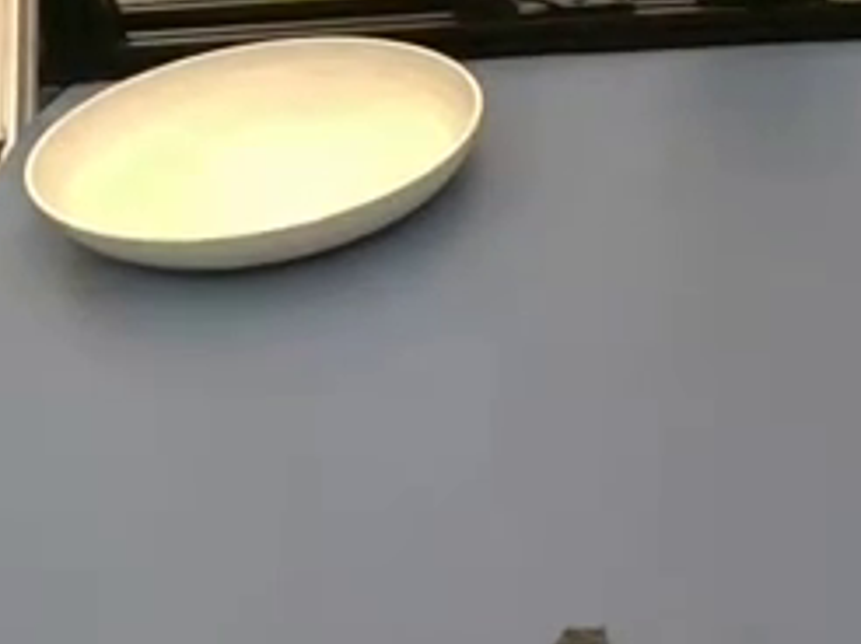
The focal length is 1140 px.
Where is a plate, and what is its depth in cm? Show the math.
Position in the image: (239, 159)
Edge pixels: (33, 199), (482, 109)
Size in the image = sqrt((482 - 33)^2 + (199 - 109)^2) = 458 px
True size ≈ 18.7 cm
Depth = focal length * true size / size in the image = 1140 * 18.7 / 458 = 46.5 cm
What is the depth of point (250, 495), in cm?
34.1
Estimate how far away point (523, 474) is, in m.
0.34
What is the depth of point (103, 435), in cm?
36.7
